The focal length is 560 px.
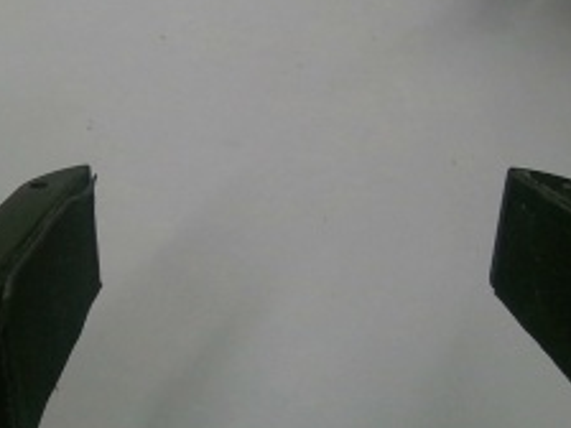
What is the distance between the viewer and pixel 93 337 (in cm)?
16.5

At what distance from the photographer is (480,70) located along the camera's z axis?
11.30 inches

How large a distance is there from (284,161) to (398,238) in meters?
0.05

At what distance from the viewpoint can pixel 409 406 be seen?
0.18 meters

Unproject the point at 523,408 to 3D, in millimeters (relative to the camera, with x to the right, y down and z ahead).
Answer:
(79, 65, 193)

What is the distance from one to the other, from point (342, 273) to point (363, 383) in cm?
3.9

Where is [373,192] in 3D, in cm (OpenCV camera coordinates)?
(3.5, -0.9, 22.5)

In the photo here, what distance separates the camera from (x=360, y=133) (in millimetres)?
242

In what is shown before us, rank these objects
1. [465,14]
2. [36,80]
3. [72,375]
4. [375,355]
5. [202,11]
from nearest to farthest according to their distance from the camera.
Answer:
[72,375] < [375,355] < [36,80] < [202,11] < [465,14]

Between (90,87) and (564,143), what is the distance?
0.720 feet

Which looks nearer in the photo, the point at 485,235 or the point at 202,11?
the point at 485,235

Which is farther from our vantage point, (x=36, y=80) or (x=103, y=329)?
(x=36, y=80)

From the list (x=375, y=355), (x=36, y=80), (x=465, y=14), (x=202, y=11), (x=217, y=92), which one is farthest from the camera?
(x=465, y=14)

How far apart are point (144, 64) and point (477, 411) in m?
0.18

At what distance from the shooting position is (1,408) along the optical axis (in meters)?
0.07

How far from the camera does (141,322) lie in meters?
0.17

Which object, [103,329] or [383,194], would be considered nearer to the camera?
[103,329]

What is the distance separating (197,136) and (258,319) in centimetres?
7.8

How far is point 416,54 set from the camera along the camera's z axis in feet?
0.92

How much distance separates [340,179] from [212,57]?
80 mm

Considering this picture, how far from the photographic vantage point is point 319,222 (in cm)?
21.1

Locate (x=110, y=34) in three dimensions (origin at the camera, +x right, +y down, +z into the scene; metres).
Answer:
(-0.076, -0.079, 0.234)

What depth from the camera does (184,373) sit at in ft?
0.55
